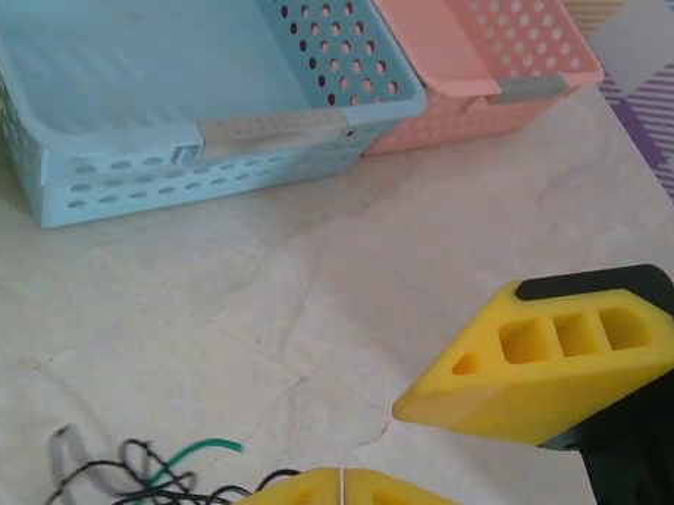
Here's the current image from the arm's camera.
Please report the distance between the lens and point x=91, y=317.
roughly 27.0 cm

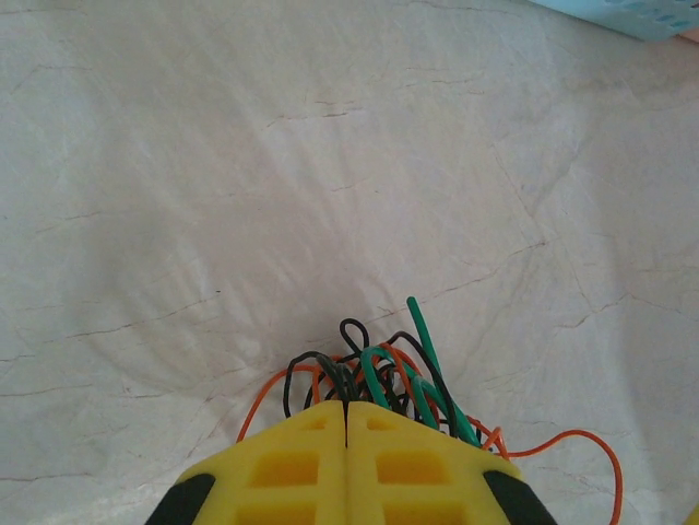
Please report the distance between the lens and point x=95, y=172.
roughly 12.4 cm

